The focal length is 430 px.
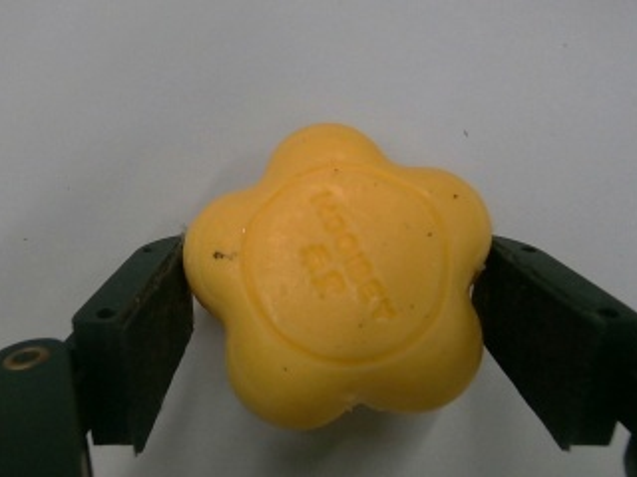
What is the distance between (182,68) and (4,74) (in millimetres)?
57

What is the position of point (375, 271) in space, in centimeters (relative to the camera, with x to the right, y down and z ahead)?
(1.0, 0.6, 8.0)

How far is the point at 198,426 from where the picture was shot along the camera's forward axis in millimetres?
111

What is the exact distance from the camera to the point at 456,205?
80 millimetres

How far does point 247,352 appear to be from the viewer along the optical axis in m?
0.085

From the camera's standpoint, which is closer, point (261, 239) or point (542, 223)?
point (261, 239)

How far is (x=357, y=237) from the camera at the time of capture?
0.080 metres

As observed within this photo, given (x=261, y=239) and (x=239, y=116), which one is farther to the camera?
(x=239, y=116)

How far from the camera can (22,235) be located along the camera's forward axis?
11.8 cm

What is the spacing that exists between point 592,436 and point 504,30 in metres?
0.120

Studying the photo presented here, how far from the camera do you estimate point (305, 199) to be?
3.41 inches

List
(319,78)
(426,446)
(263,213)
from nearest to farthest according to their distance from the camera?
(263,213), (426,446), (319,78)

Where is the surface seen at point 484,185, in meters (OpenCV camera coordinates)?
(0.048, -0.015, 0.128)

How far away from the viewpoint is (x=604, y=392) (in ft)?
0.228

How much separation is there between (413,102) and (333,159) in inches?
2.54

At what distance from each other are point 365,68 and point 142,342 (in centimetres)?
10.6

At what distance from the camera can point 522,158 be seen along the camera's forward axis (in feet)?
0.427

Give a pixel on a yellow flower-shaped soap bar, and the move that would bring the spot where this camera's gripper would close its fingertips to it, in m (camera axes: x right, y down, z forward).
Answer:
[341,273], offset (0.003, -0.001, -0.031)
